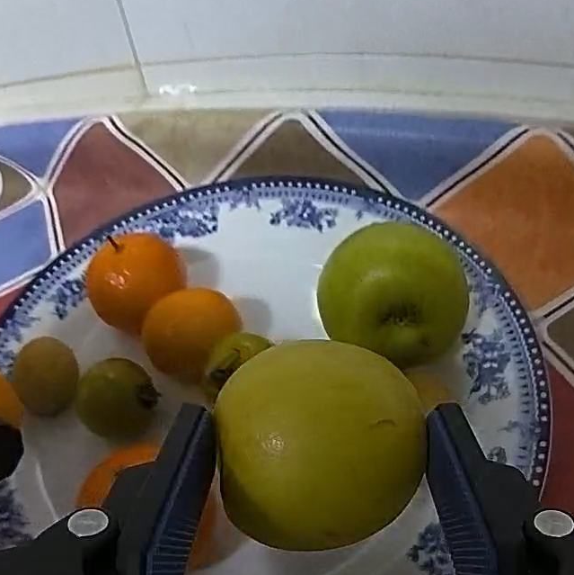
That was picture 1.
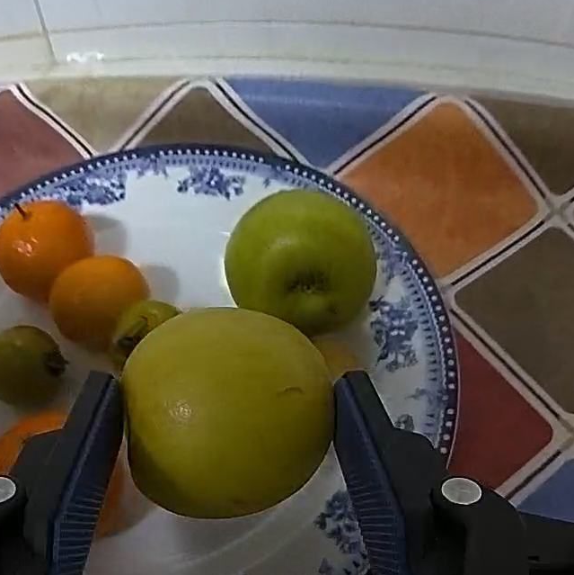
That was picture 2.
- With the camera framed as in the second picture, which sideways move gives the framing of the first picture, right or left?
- Left
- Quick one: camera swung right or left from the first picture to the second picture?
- Right
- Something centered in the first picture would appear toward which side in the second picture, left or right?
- Left
